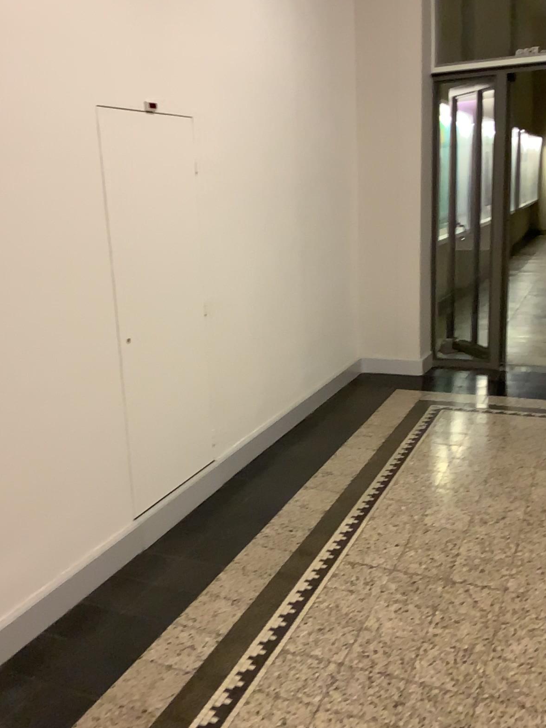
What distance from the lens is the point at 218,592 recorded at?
8.86ft

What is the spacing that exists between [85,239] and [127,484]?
1.00 metres

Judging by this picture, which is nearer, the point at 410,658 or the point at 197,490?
the point at 410,658

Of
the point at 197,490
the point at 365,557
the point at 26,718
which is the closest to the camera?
the point at 26,718

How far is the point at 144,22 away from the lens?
2.88 m

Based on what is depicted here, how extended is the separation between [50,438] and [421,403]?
287cm

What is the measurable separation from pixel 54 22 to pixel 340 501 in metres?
2.28

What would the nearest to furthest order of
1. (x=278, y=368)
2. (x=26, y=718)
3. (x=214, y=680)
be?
(x=26, y=718) → (x=214, y=680) → (x=278, y=368)

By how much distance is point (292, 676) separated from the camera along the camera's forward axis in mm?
2237

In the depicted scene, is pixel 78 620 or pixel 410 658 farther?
pixel 78 620

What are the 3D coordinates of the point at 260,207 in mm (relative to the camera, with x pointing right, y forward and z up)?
(-68, 3987, 844)

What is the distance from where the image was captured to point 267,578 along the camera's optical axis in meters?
2.80

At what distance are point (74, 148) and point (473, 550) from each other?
2.12 m

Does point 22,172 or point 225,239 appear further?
point 225,239

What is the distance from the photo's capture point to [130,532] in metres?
3.01

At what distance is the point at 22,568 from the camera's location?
245cm

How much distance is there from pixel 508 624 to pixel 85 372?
1.68 meters

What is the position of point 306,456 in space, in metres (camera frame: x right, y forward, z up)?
(0.18, 3.99, -0.49)

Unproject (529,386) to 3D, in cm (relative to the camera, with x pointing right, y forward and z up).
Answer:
(173, 503, -15)

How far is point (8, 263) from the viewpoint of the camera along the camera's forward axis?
90.4 inches

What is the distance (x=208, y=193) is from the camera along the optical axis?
3.45 metres

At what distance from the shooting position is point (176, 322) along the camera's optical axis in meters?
3.26

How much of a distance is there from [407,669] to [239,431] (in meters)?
1.85
